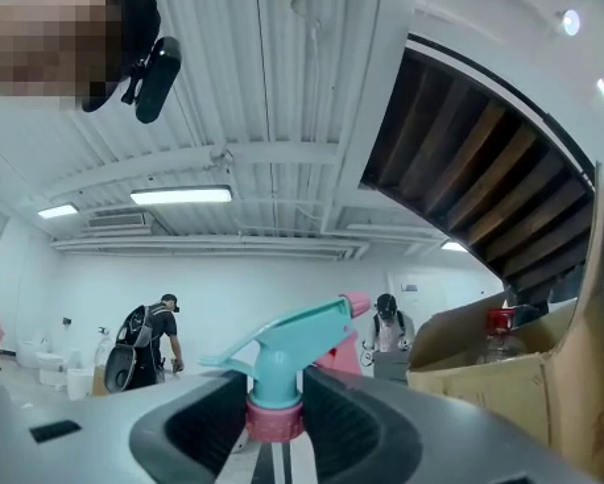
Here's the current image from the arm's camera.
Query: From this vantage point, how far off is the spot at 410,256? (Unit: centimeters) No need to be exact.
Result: About 311 centimeters.
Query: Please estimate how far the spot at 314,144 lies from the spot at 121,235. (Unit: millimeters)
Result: I get 3045 millimeters.
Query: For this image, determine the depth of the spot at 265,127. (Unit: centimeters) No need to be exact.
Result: Somewhere near 166 centimeters.
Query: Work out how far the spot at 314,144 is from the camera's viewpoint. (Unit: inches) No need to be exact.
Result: I'd estimate 71 inches.
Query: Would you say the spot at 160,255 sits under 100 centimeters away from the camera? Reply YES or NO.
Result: NO
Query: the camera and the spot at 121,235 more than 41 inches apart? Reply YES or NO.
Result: YES
